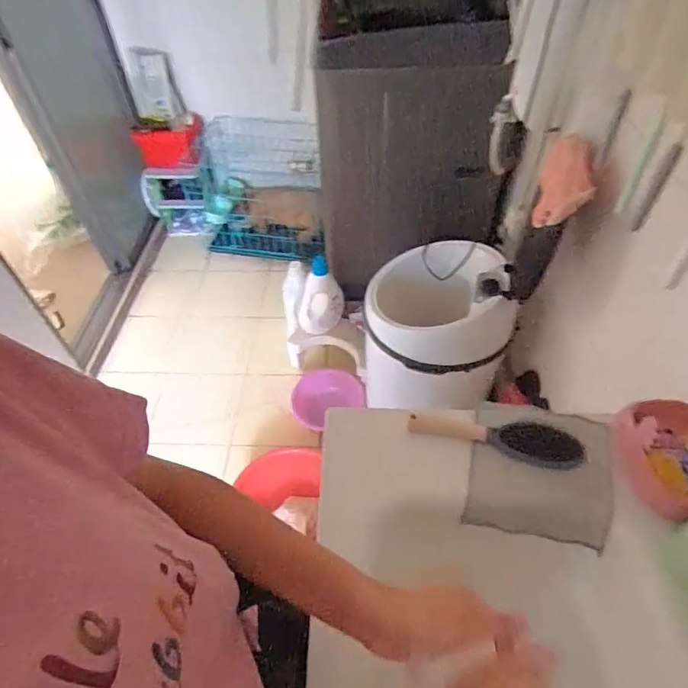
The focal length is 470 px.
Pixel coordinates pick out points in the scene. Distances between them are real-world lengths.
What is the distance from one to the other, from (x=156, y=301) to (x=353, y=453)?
65.93 inches

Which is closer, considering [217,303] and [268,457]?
[268,457]

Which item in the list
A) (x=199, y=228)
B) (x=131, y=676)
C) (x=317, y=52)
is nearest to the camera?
(x=131, y=676)

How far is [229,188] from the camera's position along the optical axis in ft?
6.969

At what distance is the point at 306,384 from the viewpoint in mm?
1650

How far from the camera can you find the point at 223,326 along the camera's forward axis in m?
1.986

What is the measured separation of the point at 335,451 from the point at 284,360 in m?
1.291

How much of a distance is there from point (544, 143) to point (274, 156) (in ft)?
3.916

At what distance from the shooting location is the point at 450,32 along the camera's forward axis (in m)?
1.079

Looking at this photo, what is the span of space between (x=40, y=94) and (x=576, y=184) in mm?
2018

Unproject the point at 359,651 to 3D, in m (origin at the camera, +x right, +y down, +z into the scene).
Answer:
(0.015, 0.300, 0.458)

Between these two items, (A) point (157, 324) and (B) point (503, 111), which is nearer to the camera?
(B) point (503, 111)

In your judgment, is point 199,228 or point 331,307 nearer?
point 331,307

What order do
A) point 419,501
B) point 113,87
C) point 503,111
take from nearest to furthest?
point 419,501 < point 503,111 < point 113,87

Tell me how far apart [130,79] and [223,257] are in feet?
2.524

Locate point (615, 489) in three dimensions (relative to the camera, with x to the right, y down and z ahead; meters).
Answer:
(0.337, 0.181, 0.583)

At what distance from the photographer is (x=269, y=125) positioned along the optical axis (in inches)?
76.53

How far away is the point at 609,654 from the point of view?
0.523 m

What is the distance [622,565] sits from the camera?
55.2 cm

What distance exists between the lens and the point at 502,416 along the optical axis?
0.666 meters

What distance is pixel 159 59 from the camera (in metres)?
1.773

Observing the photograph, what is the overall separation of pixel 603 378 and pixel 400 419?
0.771 m

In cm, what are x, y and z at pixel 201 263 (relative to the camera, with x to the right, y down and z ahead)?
(-66.1, -37.4, 217.8)
